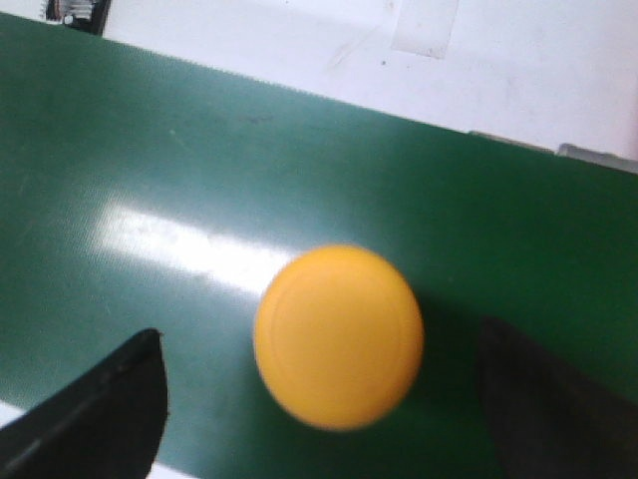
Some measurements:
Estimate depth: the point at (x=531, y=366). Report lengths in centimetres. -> Roughly 9.0 centimetres.
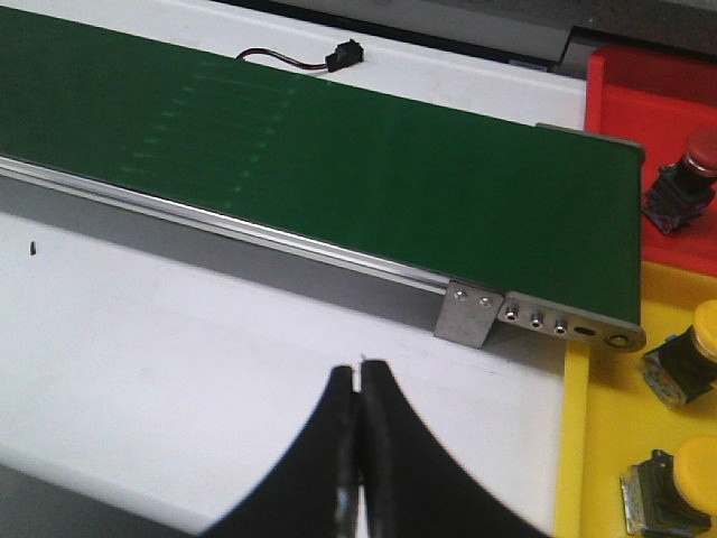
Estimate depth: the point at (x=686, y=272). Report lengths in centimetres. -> Roughly 38.4 centimetres.
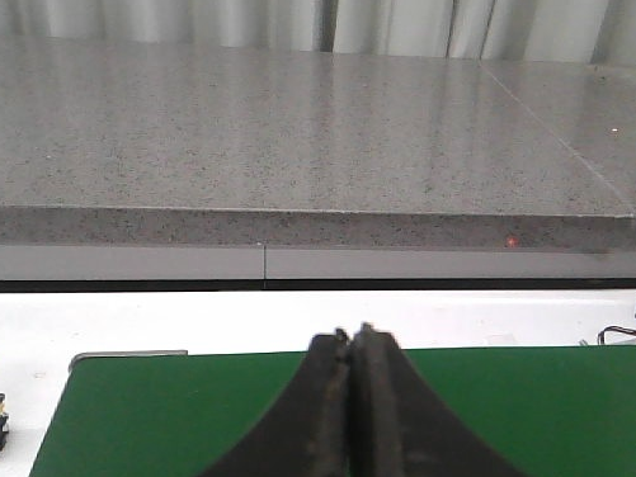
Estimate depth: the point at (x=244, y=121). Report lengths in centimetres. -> Roughly 80.0 centimetres.
